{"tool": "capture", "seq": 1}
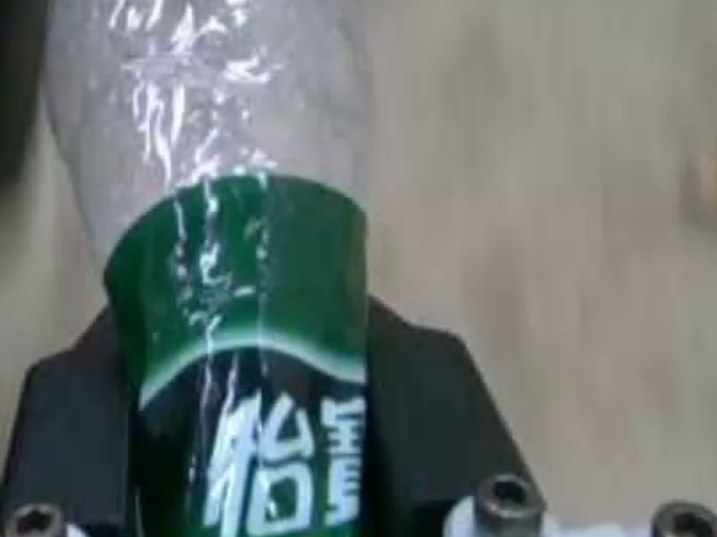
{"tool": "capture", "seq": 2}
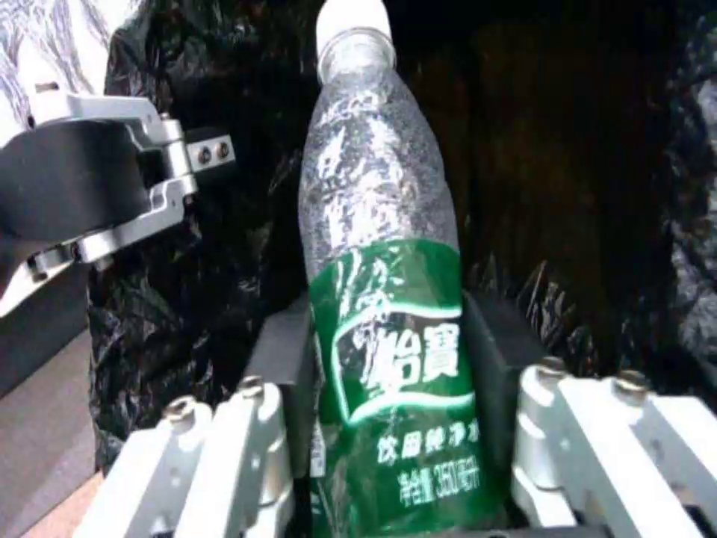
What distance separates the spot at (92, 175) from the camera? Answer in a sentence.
From the lens, the spot at (92, 175) is about 12.8 cm away.
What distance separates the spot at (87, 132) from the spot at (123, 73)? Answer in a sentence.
The spot at (123, 73) lies at a distance from the spot at (87, 132) of about 4.5 cm.
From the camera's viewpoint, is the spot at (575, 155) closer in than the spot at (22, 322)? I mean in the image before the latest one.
No.
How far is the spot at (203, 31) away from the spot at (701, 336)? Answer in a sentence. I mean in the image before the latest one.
Between the spot at (203, 31) and the spot at (701, 336), the distance is 45.9 cm.
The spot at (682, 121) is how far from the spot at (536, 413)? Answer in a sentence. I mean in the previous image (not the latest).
The spot at (682, 121) lies at a distance from the spot at (536, 413) of about 24.6 cm.
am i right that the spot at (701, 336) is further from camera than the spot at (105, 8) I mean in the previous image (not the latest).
Yes.
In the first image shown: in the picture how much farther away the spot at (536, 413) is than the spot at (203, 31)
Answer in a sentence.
The spot at (536, 413) is more remote from the camera than the spot at (203, 31) by 36.3 cm.
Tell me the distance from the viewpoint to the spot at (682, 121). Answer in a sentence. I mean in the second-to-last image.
The camera is separated from the spot at (682, 121) by 65.3 cm.
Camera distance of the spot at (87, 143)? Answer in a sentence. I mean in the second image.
The spot at (87, 143) appears at a camera distance of 12.6 cm.
